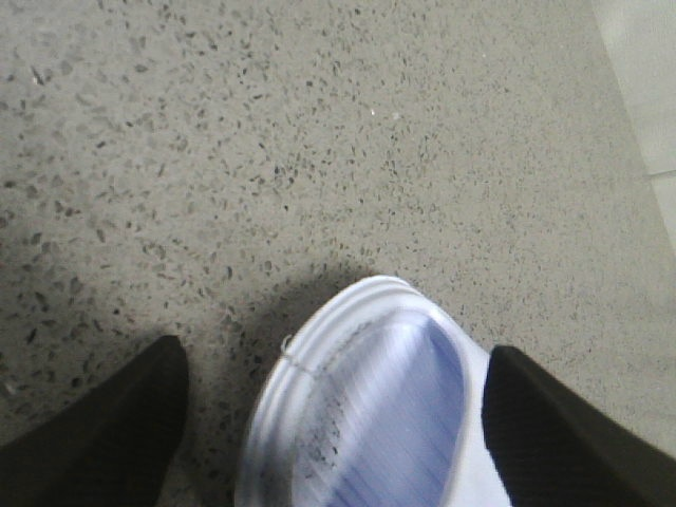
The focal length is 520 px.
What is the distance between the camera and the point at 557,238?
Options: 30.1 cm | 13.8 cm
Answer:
30.1 cm
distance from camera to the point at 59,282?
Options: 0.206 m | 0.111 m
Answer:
0.111 m
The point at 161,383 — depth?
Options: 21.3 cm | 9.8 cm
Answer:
9.8 cm
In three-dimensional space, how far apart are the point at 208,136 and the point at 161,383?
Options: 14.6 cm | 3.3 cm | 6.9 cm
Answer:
6.9 cm
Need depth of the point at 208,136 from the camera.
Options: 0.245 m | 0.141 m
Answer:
0.141 m
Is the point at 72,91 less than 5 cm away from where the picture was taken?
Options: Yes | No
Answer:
No
